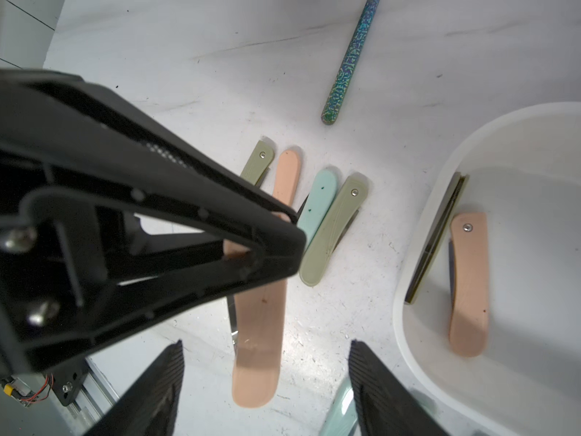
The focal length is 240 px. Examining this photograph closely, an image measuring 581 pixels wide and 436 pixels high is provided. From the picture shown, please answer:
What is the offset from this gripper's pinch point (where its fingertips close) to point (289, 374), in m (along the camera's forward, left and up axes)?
(0.146, -0.008, -0.092)

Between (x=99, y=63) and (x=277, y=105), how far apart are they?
28.1 cm

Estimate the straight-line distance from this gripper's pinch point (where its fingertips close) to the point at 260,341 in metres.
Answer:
0.006

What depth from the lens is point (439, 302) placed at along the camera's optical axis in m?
0.208

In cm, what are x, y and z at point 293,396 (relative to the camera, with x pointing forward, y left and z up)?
(23.9, -0.1, -16.2)

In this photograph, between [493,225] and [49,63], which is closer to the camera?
[493,225]

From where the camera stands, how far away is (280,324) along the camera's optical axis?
0.099 meters

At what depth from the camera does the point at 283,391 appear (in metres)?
0.241

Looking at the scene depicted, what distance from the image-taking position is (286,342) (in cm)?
24.1

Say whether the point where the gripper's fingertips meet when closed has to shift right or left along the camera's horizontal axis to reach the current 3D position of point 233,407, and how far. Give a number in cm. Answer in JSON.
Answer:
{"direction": "left", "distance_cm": 5.2}

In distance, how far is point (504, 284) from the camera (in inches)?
7.80

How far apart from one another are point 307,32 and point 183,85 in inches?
5.84

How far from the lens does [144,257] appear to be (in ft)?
0.268

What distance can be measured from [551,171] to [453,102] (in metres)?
0.079

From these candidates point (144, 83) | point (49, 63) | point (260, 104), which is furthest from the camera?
point (49, 63)

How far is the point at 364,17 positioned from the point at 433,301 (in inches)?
9.17

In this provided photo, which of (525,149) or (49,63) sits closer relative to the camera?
(525,149)

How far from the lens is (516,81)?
20.0 centimetres

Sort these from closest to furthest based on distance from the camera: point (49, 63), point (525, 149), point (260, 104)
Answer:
point (525, 149) < point (260, 104) < point (49, 63)

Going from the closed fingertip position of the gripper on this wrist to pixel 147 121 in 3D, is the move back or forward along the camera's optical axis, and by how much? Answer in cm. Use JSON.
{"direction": "back", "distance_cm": 2.8}

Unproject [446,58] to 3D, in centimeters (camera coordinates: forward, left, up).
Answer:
(21.1, -12.5, 12.0)

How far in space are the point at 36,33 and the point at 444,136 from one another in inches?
23.08

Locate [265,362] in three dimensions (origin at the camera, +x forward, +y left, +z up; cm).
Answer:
(10.3, 1.1, -5.7)

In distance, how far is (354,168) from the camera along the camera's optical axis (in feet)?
0.748

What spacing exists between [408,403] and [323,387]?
19.2cm

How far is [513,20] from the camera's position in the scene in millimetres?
201

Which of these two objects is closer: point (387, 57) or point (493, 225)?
point (493, 225)
